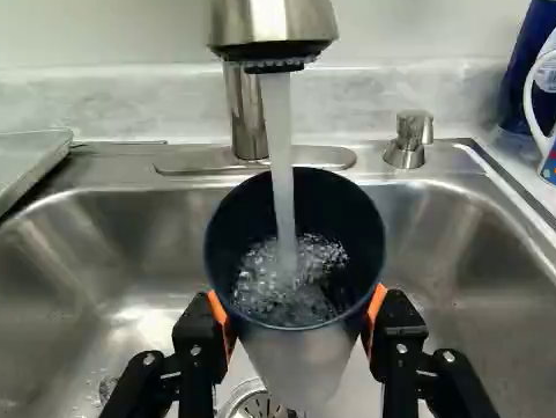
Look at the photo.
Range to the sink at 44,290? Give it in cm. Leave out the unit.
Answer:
33.1
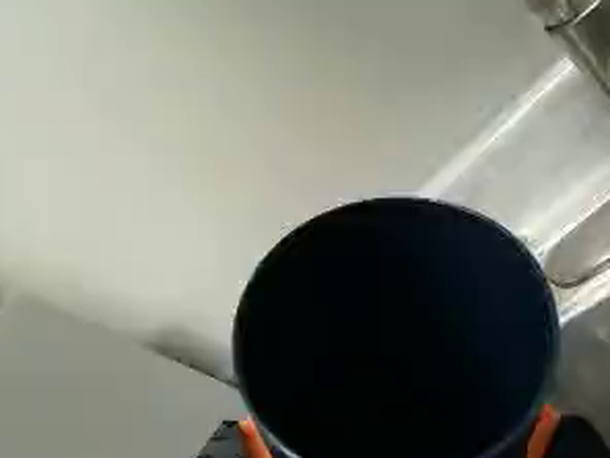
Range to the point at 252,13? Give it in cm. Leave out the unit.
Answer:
41.0
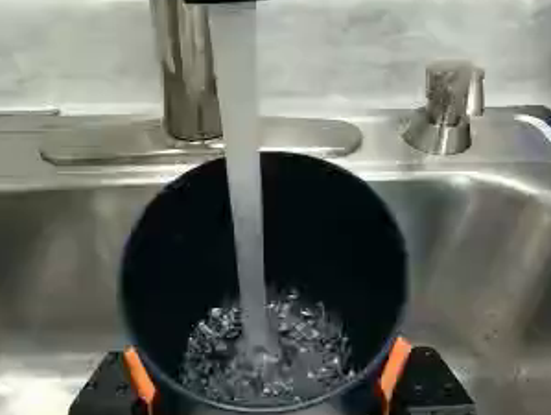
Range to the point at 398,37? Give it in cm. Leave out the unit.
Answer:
40.3
